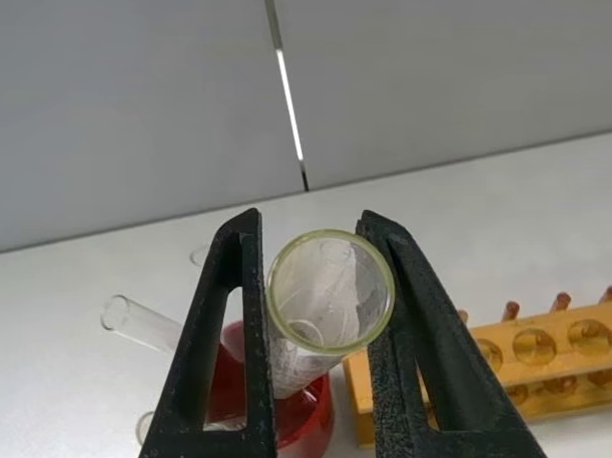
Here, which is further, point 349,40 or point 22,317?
point 22,317

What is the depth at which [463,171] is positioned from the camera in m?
0.550

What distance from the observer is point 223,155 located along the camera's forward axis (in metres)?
0.507

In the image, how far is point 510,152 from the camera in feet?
1.821

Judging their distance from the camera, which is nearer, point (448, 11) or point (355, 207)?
point (448, 11)

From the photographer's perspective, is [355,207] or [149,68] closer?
[149,68]

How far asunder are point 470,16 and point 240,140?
18.2 centimetres

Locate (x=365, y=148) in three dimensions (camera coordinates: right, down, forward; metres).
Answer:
(0.046, -0.064, 0.523)

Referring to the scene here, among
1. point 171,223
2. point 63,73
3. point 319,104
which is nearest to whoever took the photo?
point 63,73

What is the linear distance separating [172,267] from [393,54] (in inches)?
9.48

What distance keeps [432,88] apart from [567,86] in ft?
0.347

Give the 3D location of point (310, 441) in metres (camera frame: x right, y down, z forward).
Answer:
(0.002, 0.122, 0.368)

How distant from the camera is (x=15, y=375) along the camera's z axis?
0.491 m

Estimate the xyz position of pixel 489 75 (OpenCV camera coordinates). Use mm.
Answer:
(130, -110, 479)

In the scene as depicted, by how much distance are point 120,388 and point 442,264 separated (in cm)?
26.2

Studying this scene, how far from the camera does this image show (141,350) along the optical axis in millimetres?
491

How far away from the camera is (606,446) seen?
0.413 meters

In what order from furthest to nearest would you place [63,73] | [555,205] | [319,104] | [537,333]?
1. [555,205]
2. [319,104]
3. [63,73]
4. [537,333]

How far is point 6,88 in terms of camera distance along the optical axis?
41.9 centimetres

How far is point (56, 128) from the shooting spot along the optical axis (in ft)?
1.495

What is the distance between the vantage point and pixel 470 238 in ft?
1.679

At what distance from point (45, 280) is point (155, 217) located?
0.359ft

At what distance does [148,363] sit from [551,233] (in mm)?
322
